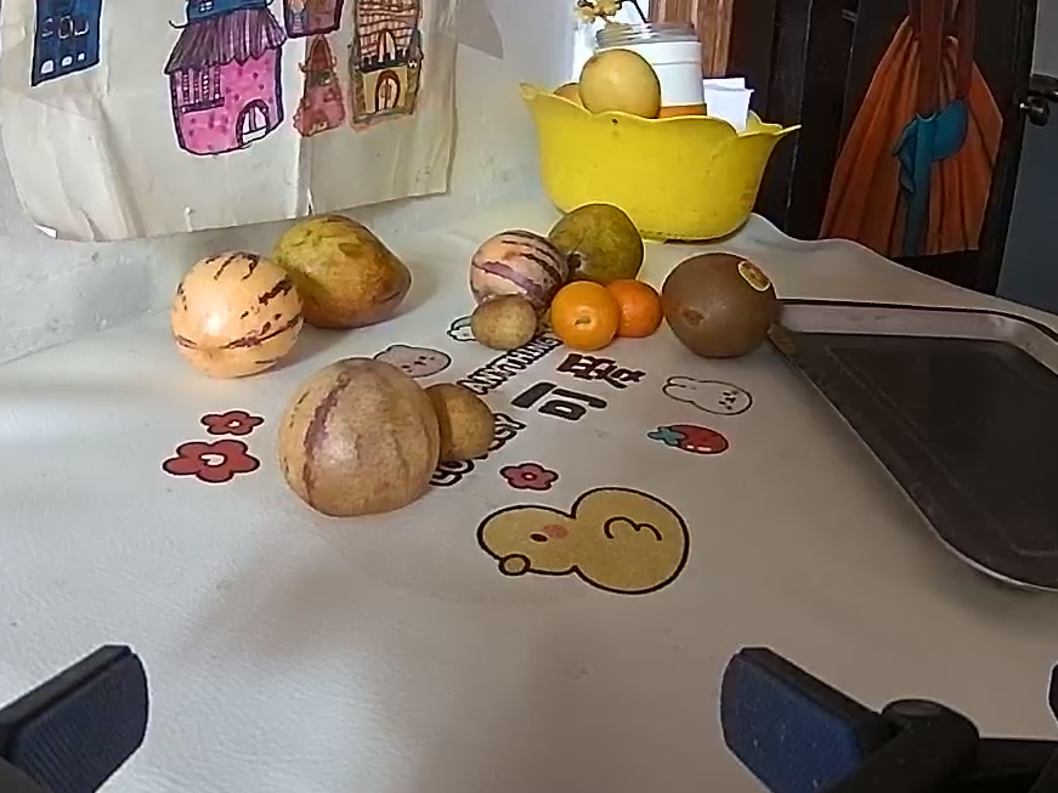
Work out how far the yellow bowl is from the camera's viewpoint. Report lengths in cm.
59.6 centimetres.

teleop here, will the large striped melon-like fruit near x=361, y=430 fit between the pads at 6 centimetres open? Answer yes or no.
Yes.

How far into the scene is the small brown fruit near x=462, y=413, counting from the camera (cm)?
29.7 centimetres.

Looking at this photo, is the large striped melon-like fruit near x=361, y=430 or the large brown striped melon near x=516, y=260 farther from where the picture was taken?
The large brown striped melon.

